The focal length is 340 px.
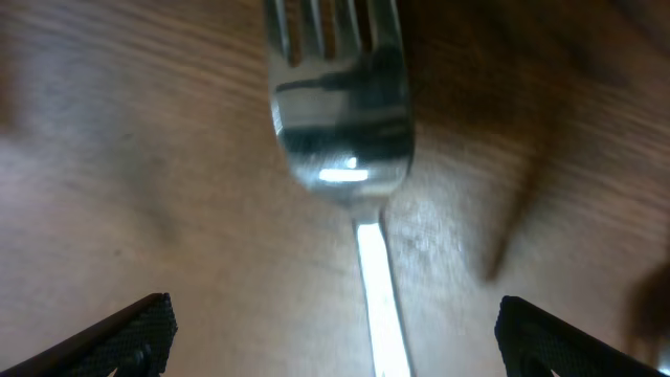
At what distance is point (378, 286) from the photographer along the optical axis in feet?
0.355

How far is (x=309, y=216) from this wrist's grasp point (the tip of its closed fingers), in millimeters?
27

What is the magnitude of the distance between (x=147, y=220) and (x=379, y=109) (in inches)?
3.16

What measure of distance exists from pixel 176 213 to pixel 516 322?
9.8 cm

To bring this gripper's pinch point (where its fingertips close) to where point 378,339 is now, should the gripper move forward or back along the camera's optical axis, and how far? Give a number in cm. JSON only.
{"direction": "forward", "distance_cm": 2.6}

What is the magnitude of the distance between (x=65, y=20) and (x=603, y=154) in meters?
0.130

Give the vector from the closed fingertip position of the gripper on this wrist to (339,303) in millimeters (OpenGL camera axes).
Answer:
(3, -4, -19)

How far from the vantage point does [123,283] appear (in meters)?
0.119

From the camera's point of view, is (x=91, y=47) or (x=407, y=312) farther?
(x=407, y=312)

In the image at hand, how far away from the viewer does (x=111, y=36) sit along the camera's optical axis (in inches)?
3.07

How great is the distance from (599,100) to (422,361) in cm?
10.1

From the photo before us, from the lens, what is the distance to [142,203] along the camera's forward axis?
3.97 inches

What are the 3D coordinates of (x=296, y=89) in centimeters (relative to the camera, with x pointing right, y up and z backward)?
(-0.7, 1.9, -6.8)

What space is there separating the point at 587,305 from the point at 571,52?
78 mm

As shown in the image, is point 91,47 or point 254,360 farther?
point 254,360

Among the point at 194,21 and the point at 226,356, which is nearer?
the point at 194,21

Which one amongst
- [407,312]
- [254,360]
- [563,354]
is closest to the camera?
[563,354]

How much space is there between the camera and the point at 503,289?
4.10 inches

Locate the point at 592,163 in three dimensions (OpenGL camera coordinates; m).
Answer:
(0.063, 0.006, -0.082)

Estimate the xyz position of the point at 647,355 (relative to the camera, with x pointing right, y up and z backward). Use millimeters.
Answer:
(104, -56, -112)

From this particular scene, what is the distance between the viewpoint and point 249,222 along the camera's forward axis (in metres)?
0.101

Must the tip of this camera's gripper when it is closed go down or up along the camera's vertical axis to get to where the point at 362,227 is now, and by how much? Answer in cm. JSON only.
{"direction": "up", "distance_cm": 2.3}

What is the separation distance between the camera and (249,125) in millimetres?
86

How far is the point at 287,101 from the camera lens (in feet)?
0.221

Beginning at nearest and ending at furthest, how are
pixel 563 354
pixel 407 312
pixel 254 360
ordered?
pixel 563 354, pixel 407 312, pixel 254 360

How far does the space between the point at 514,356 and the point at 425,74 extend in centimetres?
7.4

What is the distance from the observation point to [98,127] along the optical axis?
90 mm
